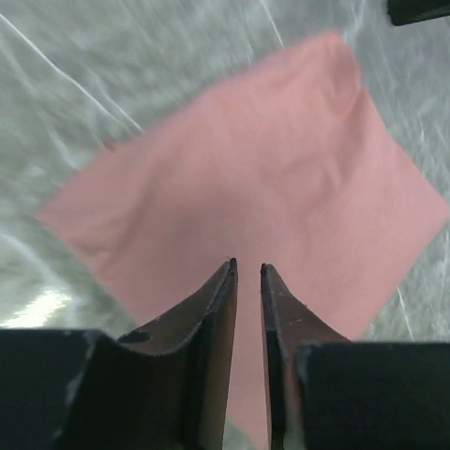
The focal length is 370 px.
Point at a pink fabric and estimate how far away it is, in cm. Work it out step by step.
Position in the image: (279, 169)
Edges: (176, 114), (373, 319)
Size in pixels = √((373 - 176)² + (319 - 114)²) = 284 px
Real size ≈ 22.2 cm
Depth = focal length · real size / size in pixels = 370 · 22.2 / 284 = 28.9 cm
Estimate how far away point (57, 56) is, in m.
0.240
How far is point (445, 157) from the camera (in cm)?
38.2
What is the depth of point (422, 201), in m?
0.352
